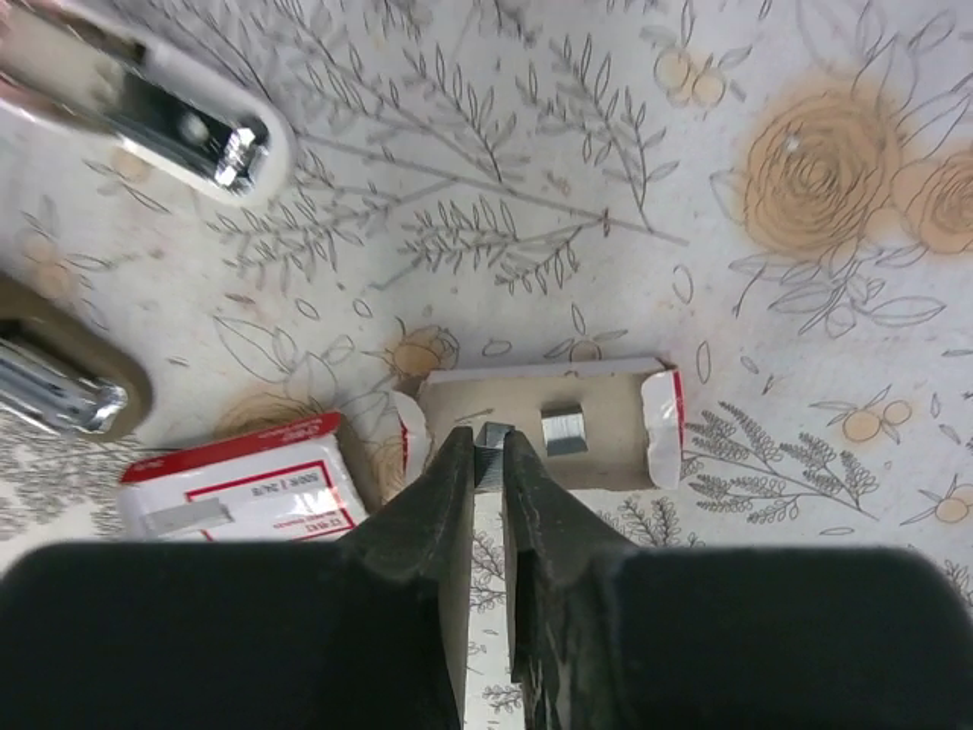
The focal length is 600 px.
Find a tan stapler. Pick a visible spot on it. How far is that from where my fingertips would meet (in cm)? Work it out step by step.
Where the fingertips would meet: pixel (489, 446), depth ≈ 14.9 cm
Tan stapler: pixel (69, 384), depth ≈ 16.0 cm
Forward = object depth − fingertip depth = 16.0 − 14.9 = 1.1 cm
Right of the fingertips ≈ -11.4 cm
Down from the fingertips ≈ -1.5 cm
Distance = √(forward² + right² + down²) = √(1.1² + (-11.4)² + (-1.5)²) = 11.6 cm
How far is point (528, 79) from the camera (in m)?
0.146
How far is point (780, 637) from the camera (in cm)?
3.1
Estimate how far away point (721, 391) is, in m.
0.176
